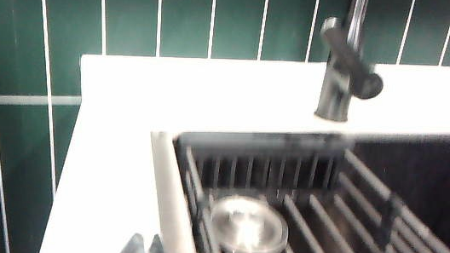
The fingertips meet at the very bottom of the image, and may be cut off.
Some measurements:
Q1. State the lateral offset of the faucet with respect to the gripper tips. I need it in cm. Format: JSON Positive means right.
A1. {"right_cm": 20.1}

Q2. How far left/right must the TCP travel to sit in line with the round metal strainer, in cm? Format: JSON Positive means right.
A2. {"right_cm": 7.5}

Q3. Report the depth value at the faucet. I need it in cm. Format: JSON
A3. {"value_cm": 46.0}

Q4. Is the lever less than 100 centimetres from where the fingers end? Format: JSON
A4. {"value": true}

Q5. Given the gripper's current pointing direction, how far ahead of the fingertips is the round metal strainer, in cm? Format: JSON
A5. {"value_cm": 20.8}

